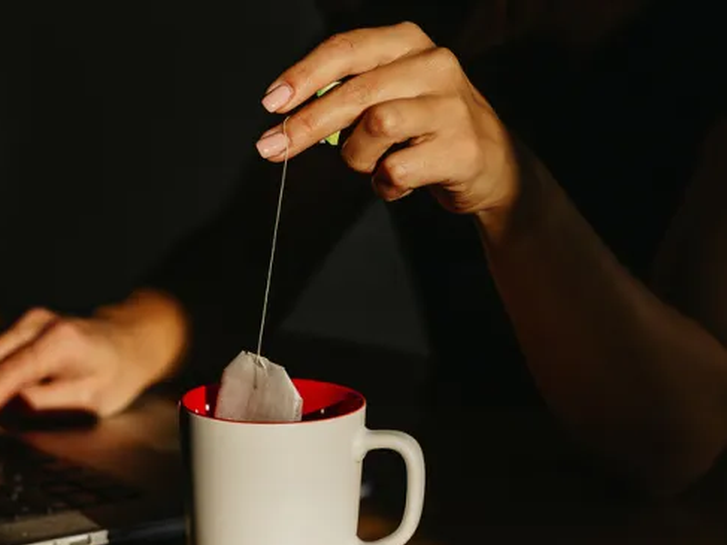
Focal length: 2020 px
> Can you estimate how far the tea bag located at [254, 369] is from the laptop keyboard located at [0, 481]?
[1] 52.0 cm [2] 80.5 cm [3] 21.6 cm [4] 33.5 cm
3
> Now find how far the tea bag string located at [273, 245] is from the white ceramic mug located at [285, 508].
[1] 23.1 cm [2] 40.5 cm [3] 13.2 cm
3
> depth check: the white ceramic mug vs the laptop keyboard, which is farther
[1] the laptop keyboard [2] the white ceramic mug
1
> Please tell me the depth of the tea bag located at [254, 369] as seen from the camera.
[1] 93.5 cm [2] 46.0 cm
1
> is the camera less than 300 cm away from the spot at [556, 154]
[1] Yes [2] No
1
